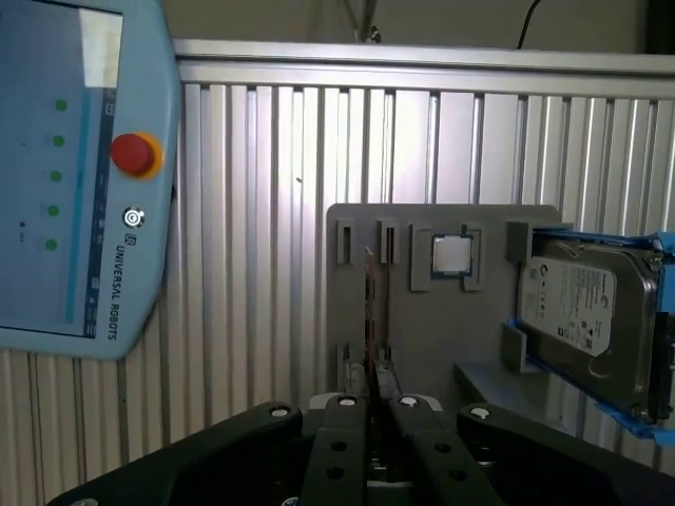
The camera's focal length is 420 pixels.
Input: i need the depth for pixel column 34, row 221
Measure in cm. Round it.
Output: 33 centimetres
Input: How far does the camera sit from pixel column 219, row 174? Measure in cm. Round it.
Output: 36 centimetres
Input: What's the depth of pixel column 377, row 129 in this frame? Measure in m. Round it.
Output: 0.36 metres
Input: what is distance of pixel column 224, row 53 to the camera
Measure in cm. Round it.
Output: 35 centimetres
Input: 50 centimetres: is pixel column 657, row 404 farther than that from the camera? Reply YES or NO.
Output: NO
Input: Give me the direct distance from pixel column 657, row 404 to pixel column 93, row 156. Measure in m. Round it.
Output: 0.42 metres
